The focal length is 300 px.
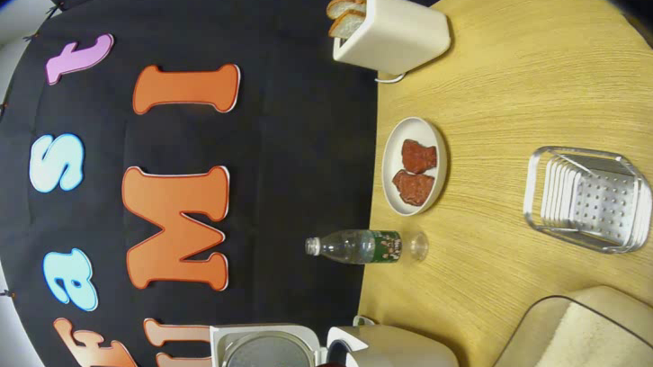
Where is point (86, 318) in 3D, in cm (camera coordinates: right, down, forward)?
(-78.8, 44.5, 59.1)

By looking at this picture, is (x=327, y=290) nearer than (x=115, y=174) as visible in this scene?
No

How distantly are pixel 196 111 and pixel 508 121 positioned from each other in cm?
68.2

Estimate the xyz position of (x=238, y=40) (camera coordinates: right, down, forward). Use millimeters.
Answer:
(-227, -474, 696)

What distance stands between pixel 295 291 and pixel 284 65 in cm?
72.7

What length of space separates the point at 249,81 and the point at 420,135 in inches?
18.26

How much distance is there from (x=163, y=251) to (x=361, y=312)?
60.9 cm

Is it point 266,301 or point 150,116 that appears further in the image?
point 266,301

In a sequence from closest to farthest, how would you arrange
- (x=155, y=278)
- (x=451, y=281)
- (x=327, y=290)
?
(x=451, y=281) → (x=155, y=278) → (x=327, y=290)

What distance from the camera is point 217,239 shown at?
69.9 cm

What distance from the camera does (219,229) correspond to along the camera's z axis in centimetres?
70.2

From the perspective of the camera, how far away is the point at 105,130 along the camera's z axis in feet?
2.011

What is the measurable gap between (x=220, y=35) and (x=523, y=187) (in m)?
0.812

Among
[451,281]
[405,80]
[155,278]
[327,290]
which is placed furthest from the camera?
[327,290]

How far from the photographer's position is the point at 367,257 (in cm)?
46.1

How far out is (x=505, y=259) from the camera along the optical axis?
320 mm

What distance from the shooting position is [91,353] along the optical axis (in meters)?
0.583

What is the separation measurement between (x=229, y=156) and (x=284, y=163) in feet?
0.469

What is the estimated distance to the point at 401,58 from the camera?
464 millimetres

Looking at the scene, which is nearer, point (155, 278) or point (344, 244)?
point (344, 244)

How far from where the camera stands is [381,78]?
28.37 inches

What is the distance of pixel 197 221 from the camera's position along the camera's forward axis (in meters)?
0.684

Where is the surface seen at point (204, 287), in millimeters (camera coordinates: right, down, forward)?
(-339, 315, 695)
